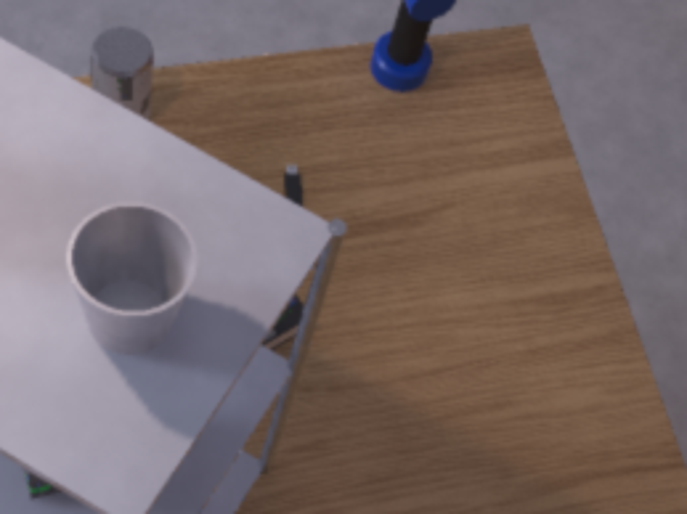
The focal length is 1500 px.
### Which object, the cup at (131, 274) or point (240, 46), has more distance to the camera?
point (240, 46)

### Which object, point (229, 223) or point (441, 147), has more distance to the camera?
point (441, 147)

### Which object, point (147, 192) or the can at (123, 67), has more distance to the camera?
the can at (123, 67)

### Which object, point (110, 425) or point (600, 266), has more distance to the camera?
point (600, 266)

